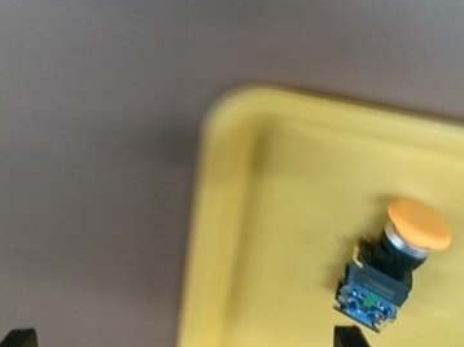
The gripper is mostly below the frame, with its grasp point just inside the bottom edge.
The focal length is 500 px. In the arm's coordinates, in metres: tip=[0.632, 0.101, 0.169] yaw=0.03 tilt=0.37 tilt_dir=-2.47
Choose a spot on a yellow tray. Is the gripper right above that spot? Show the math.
Yellow tray: at (301, 171)
Spot straight below the gripper: (280, 161)
Offset right in the image ≈ 0.014 m
Offset up in the image ≈ -0.005 m
Image right, in the arm's axes = (cos(yaw), sin(yaw)) = (cos(0.03), sin(0.03)) = (1.000, 0.030)
Image up, in the arm's axes = (-sin(yaw), cos(yaw)) = (-0.030, 1.000)
Move = offset right × image right + offset up × image up = 0.014 × (1.000, 0.030) + (-0.005) × (-0.030, 1.000) = (0.014, -0.005) m
Goal = tip + move = (0.632, 0.101) + (0.014, -0.005) = (0.646, 0.096) m
Distance to move = √(0.014² + (-0.005)²) = 0.015 m
Lined up (within 0.02 m)? 0.015 < 0.02, so yes
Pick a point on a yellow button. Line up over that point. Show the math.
Yellow button: at (419, 225)
Spot straight below the gripper: (280, 161)
Offset right in the image ≈ 0.085 m
Offset up in the image ≈ -0.027 m
Image right, in the arm's axes = (cos(yaw), sin(yaw)) = (cos(0.03), sin(0.03)) = (1.000, 0.030)
Image up, in the arm's axes = (-sin(yaw), cos(yaw)) = (-0.030, 1.000)
Move = offset right × image right + offset up × image up = 0.085 × (1.000, 0.030) + (-0.027) × (-0.030, 1.000) = (0.086, -0.024) m
Goal = tip + move = (0.632, 0.101) + (0.086, -0.024) = (0.718, 0.077) m
Distance to move = √(0.086² + (-0.024)²) = 0.089 m
Lined up before moving (within 0.02 m)? 0.089 ≥ 0.02, so no
